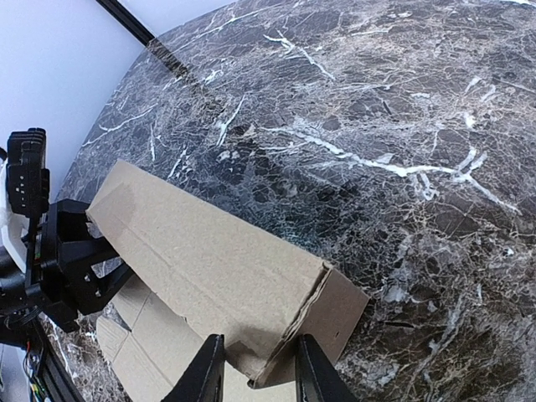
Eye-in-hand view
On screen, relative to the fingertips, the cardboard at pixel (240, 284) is higher.
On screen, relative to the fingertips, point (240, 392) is lower.
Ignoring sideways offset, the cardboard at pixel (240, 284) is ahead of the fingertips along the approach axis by 0.016 metres.
